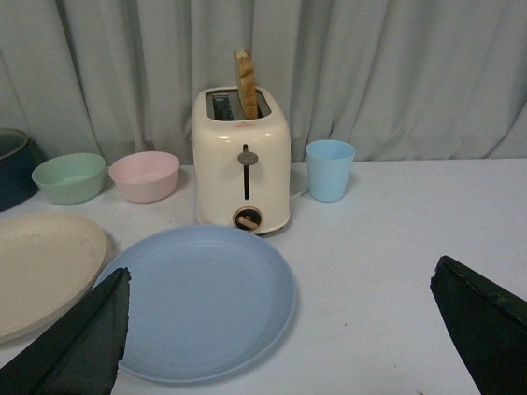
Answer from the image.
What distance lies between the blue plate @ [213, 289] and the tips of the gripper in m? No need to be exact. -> ~0.35 m.
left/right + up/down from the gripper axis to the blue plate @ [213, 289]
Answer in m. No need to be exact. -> Left by 0.04 m, then down by 0.25 m.
